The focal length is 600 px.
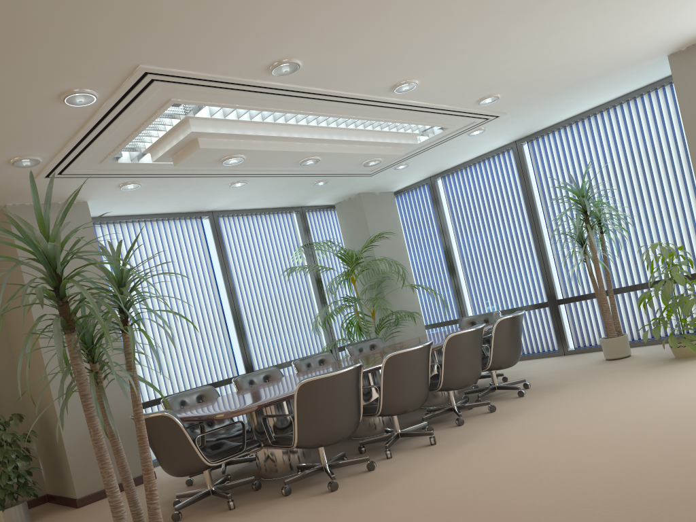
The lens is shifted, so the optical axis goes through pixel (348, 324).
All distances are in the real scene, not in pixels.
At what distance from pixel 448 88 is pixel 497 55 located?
2.00ft

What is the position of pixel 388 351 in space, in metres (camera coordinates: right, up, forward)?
(0.43, -0.29, 6.43)

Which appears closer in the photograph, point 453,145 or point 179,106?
point 179,106

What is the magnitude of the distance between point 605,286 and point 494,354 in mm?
2653

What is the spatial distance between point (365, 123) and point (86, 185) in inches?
111

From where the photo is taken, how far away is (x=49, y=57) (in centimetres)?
340

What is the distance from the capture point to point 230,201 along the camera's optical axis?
25.8 ft

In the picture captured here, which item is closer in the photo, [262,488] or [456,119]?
[262,488]

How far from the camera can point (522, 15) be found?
14.2ft

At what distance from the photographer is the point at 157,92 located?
13.7 feet

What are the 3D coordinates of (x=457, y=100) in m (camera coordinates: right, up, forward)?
(1.08, 2.21, 5.90)

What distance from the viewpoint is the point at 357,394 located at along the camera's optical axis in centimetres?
460

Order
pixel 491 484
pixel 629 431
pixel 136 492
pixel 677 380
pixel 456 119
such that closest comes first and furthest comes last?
1. pixel 136 492
2. pixel 491 484
3. pixel 629 431
4. pixel 677 380
5. pixel 456 119

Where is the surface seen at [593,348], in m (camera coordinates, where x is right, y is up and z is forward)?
(3.27, -0.31, 7.99)

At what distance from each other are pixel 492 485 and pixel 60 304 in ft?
8.69

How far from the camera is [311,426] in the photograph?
437 cm

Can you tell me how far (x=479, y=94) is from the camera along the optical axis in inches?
232

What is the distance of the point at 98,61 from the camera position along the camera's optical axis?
3.57 m

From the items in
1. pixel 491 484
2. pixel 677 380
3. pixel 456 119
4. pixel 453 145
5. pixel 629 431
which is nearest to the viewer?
pixel 491 484

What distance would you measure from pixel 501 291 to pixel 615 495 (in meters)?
6.08

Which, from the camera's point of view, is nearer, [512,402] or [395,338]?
[512,402]

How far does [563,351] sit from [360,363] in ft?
15.5

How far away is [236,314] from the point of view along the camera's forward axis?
323 inches
